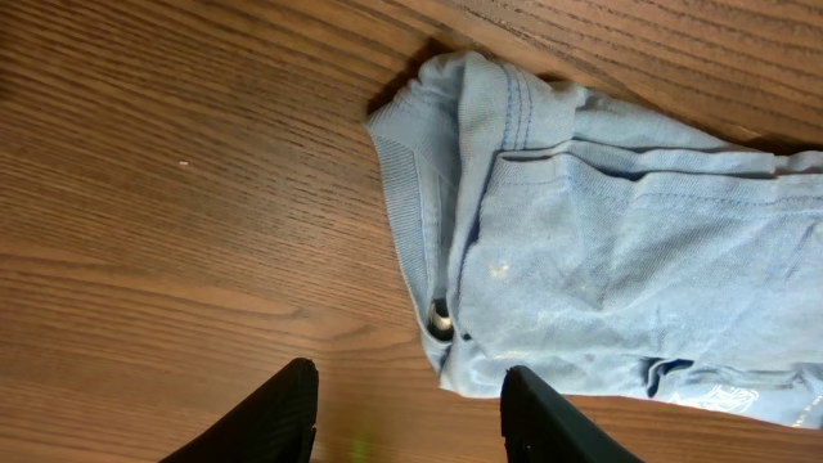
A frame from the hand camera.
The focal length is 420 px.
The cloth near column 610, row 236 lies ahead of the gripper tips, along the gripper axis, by 88 millimetres.
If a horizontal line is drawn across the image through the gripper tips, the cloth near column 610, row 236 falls above it.
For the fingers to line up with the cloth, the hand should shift 85 millimetres to the right.
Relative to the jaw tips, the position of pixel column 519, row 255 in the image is higher.
